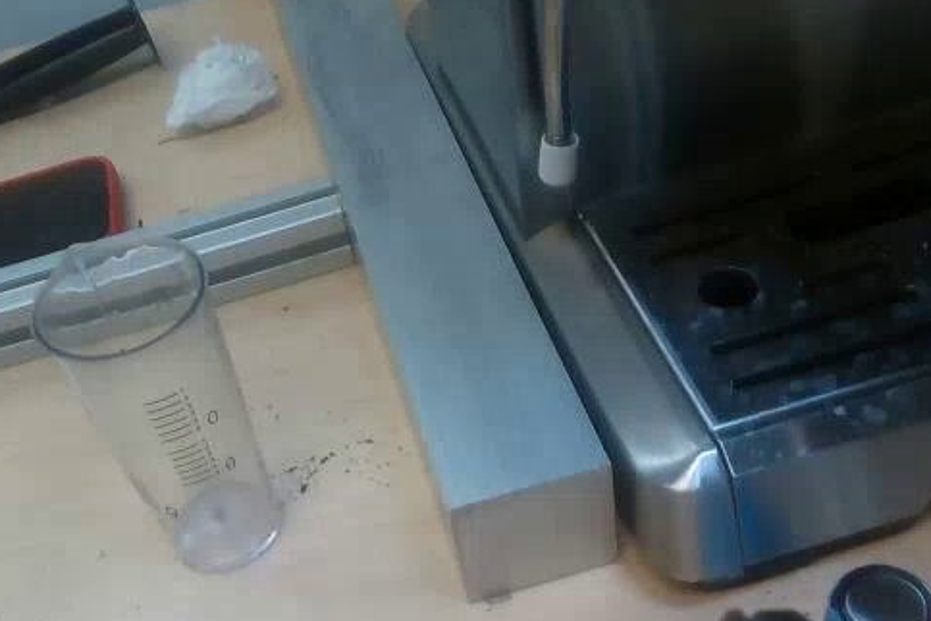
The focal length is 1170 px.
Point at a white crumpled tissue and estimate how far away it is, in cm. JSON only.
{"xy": [220, 83], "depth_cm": 59.2}
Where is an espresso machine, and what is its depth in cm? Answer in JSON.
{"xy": [783, 334], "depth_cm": 36.4}
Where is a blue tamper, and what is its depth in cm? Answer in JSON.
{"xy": [883, 614], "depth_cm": 28.3}
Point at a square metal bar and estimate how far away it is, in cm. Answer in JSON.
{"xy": [455, 296], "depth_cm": 41.5}
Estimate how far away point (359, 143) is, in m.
0.487
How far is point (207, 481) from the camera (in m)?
0.381
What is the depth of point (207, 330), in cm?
34.6
